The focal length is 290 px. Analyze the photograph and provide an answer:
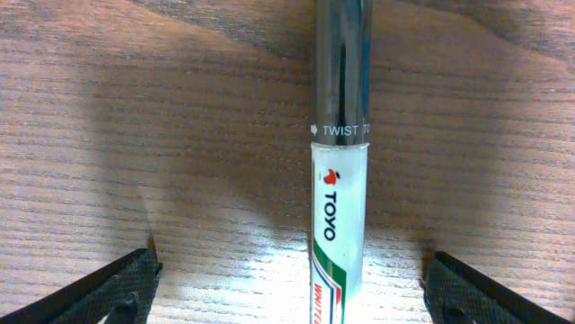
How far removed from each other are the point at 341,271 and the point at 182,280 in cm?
5.5

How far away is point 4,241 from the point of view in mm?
97

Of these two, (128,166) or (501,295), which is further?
(128,166)

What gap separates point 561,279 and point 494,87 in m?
0.070

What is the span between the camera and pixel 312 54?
3.21 inches

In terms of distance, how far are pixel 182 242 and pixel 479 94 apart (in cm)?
10.2

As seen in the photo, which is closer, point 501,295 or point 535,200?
point 501,295

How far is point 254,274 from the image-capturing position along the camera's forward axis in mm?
98

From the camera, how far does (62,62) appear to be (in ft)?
0.273

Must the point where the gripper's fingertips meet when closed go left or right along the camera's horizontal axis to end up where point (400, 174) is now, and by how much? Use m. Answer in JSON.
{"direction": "right", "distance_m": 0.035}

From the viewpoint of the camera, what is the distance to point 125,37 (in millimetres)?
81

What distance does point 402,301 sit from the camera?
3.94 inches

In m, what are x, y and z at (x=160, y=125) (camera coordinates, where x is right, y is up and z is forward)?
(-0.039, 0.011, 0.087)

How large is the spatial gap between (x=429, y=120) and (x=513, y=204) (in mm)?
39

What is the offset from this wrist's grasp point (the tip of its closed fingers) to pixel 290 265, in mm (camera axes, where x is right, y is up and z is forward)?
(1, 0, 2)

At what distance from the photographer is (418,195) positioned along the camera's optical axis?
0.091 metres

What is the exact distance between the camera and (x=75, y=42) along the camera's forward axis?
82mm

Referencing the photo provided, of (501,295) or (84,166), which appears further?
(84,166)

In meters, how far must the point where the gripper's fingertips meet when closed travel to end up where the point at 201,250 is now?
0.029

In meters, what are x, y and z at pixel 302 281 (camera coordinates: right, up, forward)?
(0.004, -0.040, 0.099)

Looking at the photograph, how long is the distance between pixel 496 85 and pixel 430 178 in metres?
0.032

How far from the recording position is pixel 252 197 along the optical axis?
0.302 ft

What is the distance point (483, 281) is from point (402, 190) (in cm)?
3.1

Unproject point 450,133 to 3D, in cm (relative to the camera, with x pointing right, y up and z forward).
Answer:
(4.8, 0.9, 8.6)
